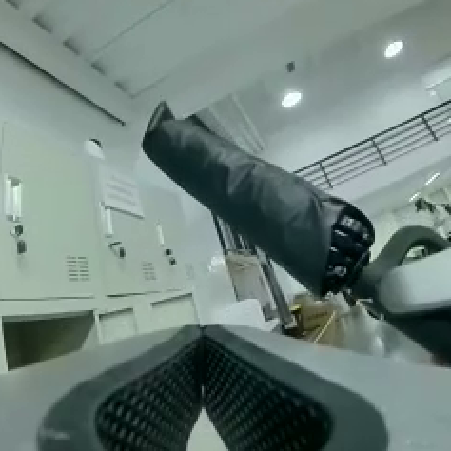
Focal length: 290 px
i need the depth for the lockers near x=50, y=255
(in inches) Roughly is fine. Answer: 24 inches
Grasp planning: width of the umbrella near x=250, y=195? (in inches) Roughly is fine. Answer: 2 inches
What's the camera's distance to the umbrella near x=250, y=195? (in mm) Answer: 200 millimeters
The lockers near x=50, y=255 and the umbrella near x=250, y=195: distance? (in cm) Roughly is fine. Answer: 56 centimeters
